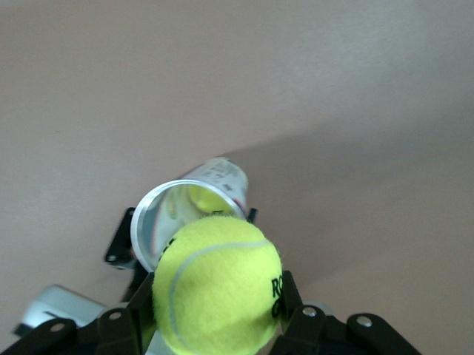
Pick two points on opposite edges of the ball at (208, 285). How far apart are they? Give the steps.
True size ~ 6.2 cm
Edge pixels: (152, 285), (281, 285)
Size in the image = 281 - 152 = 129 px
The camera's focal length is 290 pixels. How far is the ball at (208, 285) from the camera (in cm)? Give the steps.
Depth = focal length * true size / size in the image = 290 * 6.2 / 129 = 13.9 cm
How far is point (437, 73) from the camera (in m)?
0.36
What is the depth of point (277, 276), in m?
0.14
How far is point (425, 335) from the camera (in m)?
0.41
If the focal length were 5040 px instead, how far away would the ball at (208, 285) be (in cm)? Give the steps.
Depth = focal length * true size / size in the image = 5040 * 6.2 / 129 = 242.2 cm
